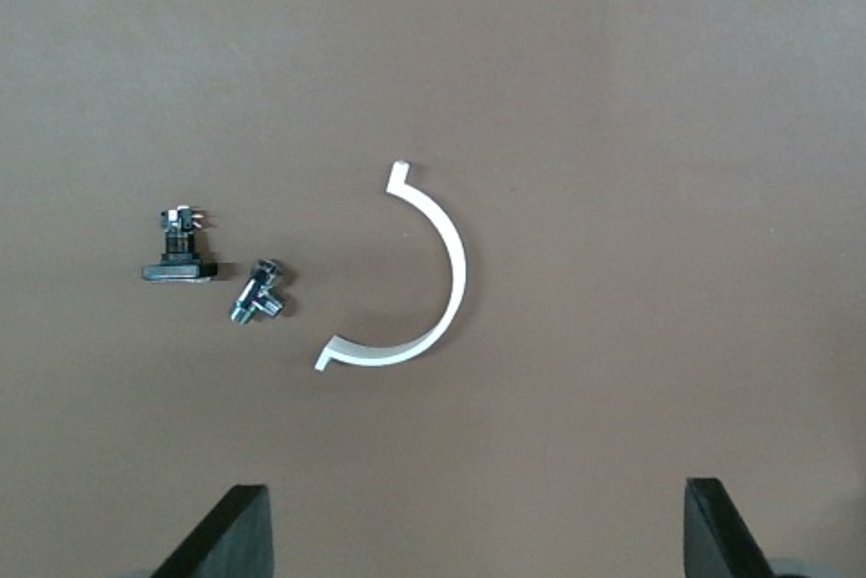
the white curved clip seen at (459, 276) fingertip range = 42.6 cm
